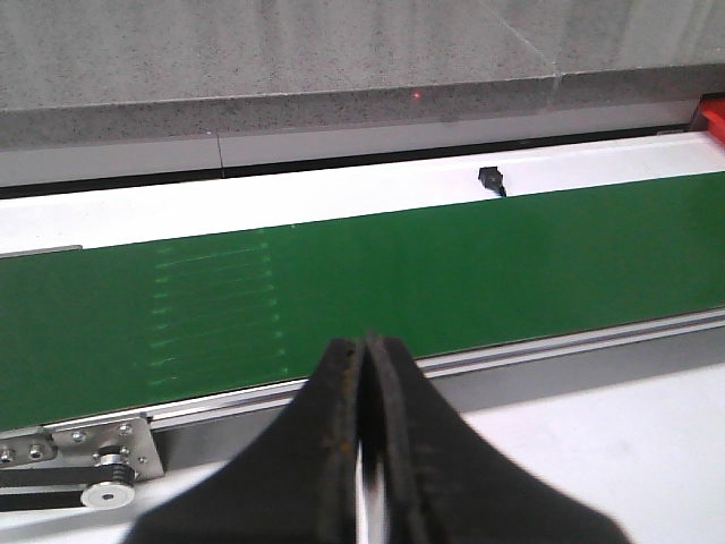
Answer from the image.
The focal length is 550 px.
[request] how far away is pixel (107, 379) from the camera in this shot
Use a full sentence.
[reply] The depth at pixel (107, 379) is 33.1 cm.
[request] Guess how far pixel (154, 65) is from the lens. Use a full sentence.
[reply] Pixel (154, 65) appears at a camera distance of 59.4 cm.
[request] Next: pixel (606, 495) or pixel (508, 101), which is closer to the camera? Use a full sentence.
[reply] Comparing how far pixel (606, 495) and pixel (508, 101) are from the camera, the nearer is pixel (606, 495).
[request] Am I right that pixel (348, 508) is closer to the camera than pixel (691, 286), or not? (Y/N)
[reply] Y
